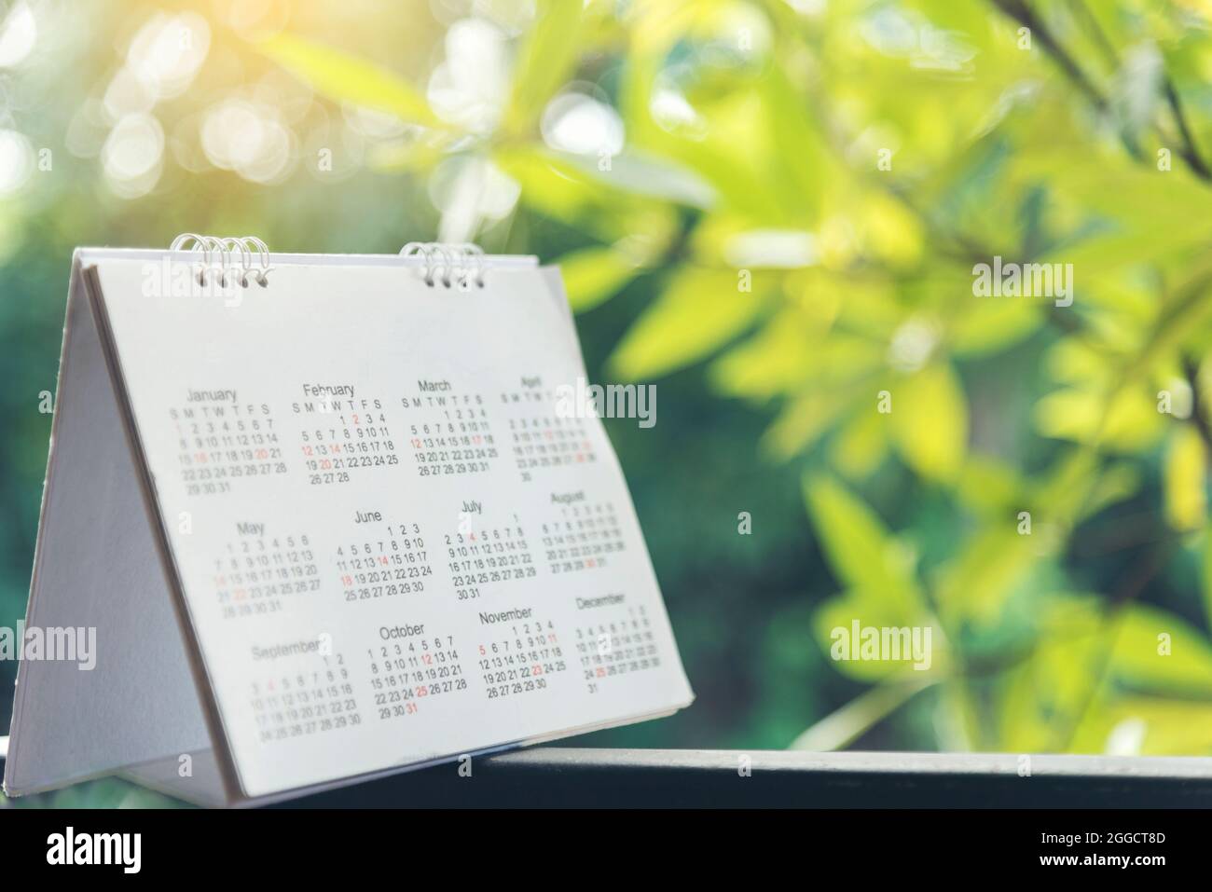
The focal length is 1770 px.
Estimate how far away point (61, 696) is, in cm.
63.6
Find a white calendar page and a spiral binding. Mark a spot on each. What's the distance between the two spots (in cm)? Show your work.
White calendar page: pixel (388, 515), depth ≈ 63.0 cm
Spiral binding: pixel (227, 257), depth ≈ 63.2 cm
Offset across the image ≈ 10.8 cm
Depth offset = 63.2 − 63.0 = 0.2 cm
Distance = √(offset across the image² + depth offset²) = √(10.8² + 0.2²) = 10.8 cm
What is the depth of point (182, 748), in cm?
63.7
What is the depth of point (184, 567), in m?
0.582
